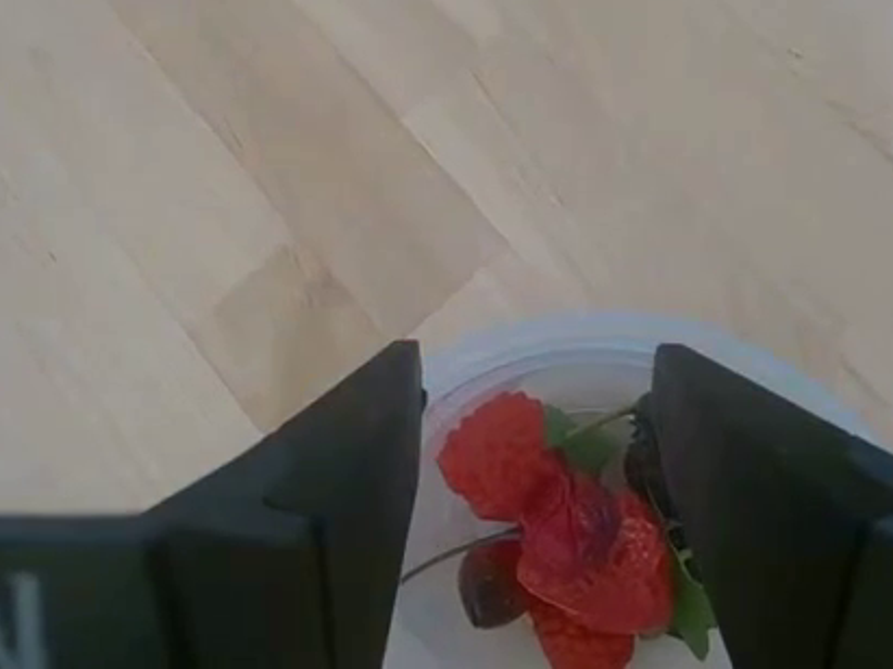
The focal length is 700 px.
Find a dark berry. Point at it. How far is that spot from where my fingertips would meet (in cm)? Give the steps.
Where the fingertips would meet: at (540, 394), depth ≈ 10.9 cm
Dark berry: at (489, 581), depth ≈ 17.7 cm
Ahead = object depth - fingertip depth = 17.7 - 10.9 = 6.8 cm
Right of the fingertips ≈ -0.6 cm
Down from the fingertips ≈ 5.9 cm
Total distance = sqrt(ahead^2 + right^2 + down^2) = sqrt(6.8^2 + (-0.6)^2 + 5.9^2) = 9.0 cm
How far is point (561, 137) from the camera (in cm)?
20.7
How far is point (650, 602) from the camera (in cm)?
15.9
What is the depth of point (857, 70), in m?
0.197
